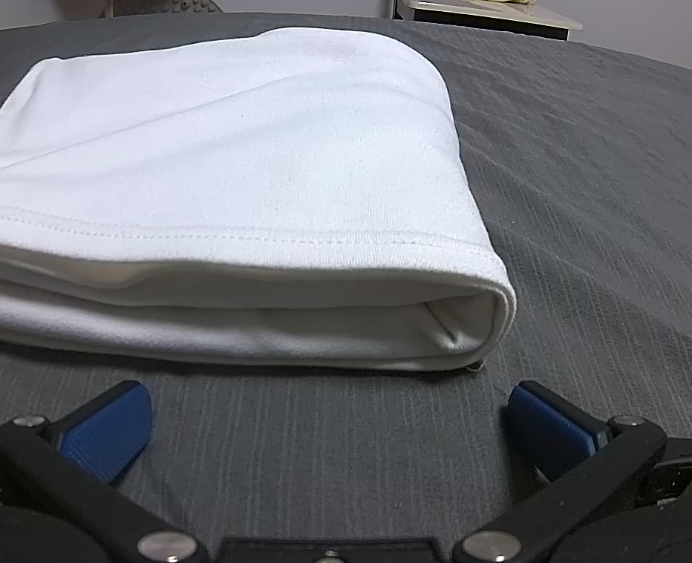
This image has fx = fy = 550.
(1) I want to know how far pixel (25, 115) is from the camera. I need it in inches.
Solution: I'd estimate 7.3 in.
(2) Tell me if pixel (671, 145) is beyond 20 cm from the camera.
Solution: Yep
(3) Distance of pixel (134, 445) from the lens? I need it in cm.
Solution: I'd say 11.3 cm.
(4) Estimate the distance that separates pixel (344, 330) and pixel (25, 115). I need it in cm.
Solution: Straight line: 15.5 cm.
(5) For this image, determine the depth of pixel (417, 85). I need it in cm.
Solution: Roughly 20.9 cm.
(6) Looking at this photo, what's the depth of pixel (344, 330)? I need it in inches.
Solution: Looks like 5.5 in.
